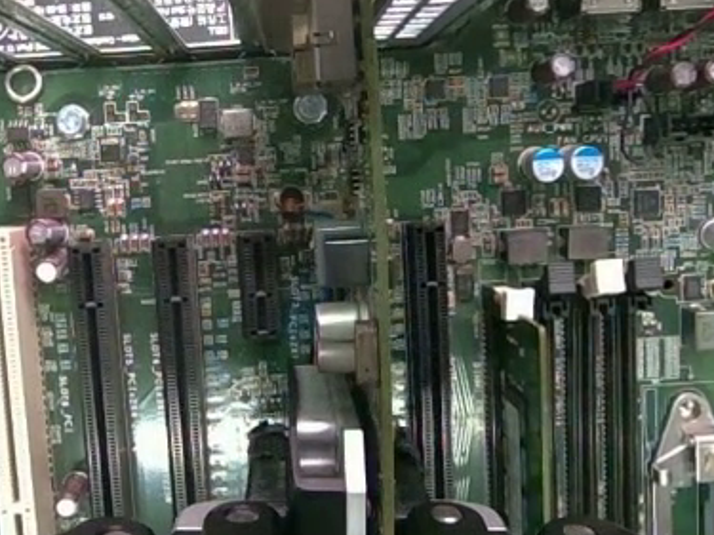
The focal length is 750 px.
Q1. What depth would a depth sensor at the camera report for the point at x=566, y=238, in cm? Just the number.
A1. 19.1

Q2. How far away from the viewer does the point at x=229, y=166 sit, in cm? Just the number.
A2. 18.3

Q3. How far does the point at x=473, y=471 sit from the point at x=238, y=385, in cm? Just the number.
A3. 6.4

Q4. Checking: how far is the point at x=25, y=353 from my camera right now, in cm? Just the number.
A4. 17.5

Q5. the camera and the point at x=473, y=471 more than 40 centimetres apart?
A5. no

